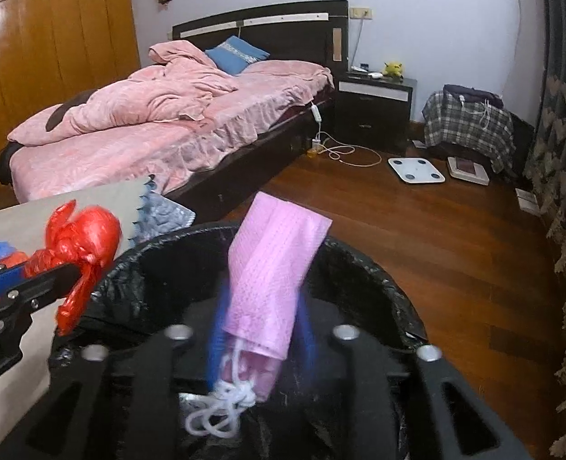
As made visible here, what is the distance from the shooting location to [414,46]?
1454 millimetres

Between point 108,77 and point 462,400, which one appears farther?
point 108,77

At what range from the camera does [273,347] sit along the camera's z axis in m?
0.093

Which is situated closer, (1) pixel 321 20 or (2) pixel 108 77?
(1) pixel 321 20

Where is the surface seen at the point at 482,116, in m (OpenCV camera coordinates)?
(1.251, -0.662, 1.271)

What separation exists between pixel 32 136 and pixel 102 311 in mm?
1642

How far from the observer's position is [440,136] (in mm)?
1491

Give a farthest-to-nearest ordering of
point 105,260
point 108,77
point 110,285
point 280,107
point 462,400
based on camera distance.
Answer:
point 108,77 > point 280,107 > point 110,285 > point 105,260 > point 462,400

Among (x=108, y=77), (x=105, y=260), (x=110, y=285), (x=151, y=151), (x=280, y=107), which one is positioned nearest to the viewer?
(x=105, y=260)

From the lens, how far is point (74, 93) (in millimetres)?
2264

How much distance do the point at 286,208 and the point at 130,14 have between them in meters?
4.052

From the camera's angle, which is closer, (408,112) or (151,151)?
(151,151)

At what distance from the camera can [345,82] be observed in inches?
61.38

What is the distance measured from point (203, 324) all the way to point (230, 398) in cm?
3.5

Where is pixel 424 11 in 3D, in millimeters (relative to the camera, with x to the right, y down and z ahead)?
(1006, -1442, 1249)

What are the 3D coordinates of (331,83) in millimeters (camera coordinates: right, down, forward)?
(361, -1027, 1758)

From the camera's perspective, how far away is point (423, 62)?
148.7 cm

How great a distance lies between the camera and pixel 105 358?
61 millimetres

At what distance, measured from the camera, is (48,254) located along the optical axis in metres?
0.127

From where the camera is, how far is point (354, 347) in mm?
74

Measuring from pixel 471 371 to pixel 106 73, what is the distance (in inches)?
160.96

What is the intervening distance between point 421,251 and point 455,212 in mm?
388

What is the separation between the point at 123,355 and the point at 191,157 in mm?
999
